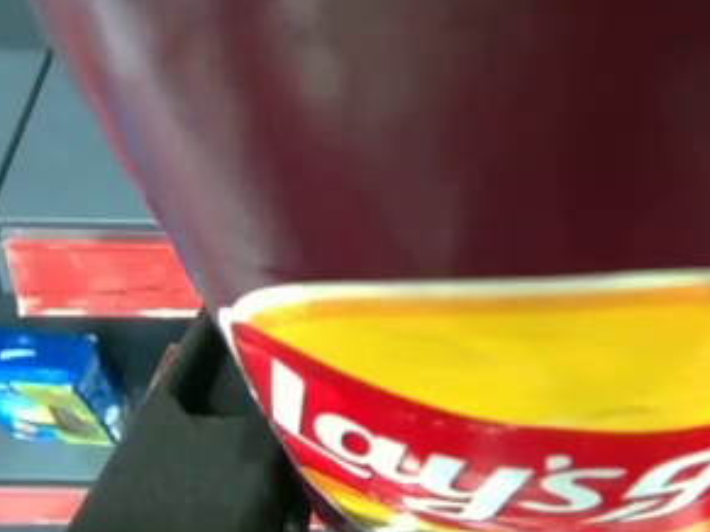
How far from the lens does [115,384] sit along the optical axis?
0.69 m

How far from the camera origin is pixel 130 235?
1.243 feet

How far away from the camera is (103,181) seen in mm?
398

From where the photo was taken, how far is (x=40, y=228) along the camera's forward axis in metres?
0.39

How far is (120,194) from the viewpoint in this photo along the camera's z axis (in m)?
0.39

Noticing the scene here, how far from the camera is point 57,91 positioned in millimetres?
430

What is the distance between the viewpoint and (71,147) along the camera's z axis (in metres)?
0.41
